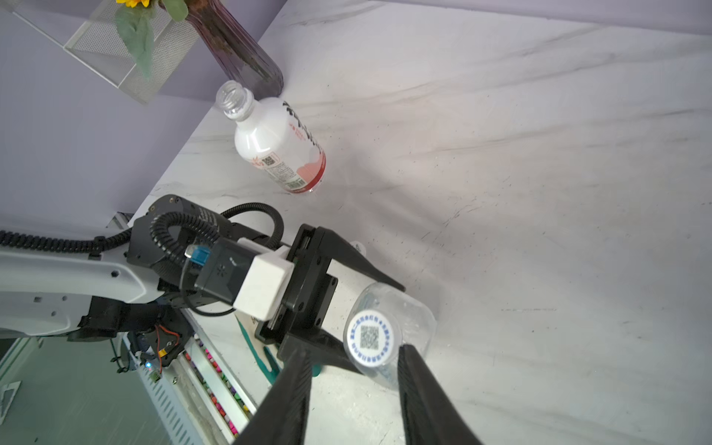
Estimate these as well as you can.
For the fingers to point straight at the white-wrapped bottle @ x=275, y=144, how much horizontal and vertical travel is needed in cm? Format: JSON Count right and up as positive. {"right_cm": -7.9, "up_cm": 3.7}
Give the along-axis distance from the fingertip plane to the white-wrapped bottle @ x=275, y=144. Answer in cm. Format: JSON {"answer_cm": 19.3}
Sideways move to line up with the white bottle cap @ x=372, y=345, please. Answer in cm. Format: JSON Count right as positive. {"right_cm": 1.1}
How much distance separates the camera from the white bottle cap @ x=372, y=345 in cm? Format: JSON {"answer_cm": 14.8}
